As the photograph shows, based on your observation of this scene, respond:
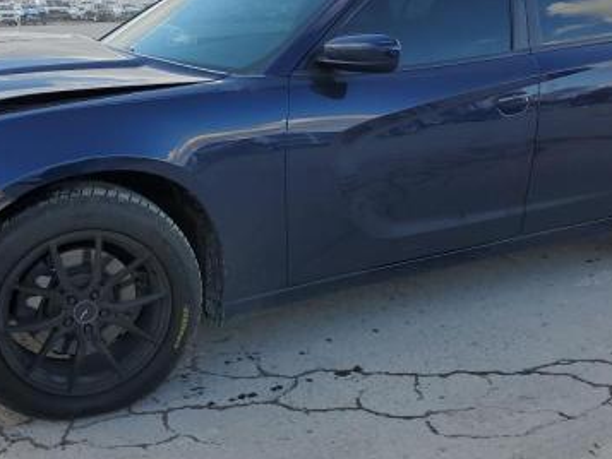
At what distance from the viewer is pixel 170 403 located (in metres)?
3.21

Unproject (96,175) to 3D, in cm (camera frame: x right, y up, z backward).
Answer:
(-71, 18, -297)

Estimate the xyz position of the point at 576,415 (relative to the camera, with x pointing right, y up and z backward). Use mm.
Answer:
(963, -661, -3187)

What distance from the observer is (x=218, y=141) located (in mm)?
3127

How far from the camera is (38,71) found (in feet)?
10.6

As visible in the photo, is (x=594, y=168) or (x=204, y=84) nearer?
(x=204, y=84)

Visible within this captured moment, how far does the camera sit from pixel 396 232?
12.0 ft

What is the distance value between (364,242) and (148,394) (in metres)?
1.05

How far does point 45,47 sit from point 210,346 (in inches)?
58.7

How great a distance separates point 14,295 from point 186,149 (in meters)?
0.76

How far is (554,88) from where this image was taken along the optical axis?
159 inches

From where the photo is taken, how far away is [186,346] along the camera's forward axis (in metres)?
3.21

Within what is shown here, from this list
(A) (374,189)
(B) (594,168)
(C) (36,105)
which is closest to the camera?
(C) (36,105)

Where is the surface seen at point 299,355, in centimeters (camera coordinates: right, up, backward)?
(-3, -52, -363)

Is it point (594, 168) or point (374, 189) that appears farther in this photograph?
point (594, 168)

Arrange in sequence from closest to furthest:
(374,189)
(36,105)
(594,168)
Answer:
(36,105) → (374,189) → (594,168)

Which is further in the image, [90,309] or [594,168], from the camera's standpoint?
[594,168]

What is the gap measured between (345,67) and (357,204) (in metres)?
0.55

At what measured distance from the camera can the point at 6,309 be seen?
2851mm

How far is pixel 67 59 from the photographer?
350 cm

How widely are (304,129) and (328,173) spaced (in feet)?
0.67

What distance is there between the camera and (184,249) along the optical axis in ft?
10.2

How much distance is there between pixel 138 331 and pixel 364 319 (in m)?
1.25
